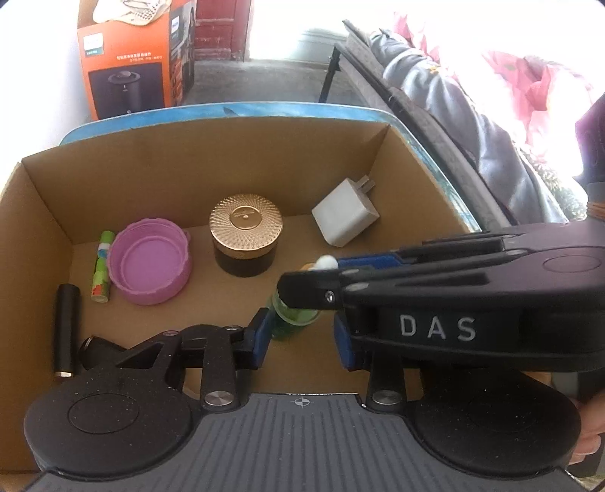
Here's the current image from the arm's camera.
Can you tell how far the black tube @ x=67, y=329 is from the camera? Measure in centimetres. 15.8
depth from camera for the spot at x=153, y=262
Measure in centimetres. 21.1
Estimate the distance between the camera and the green patterned tube. Measure in centimetres. 19.7
Which has more distance from the camera: the spot at x=305, y=170 or the spot at x=138, y=72? spot at x=138, y=72
How far off is the pink lid from whoever took this picture? Measure in centimetres. 21.0
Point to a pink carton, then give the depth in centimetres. not visible
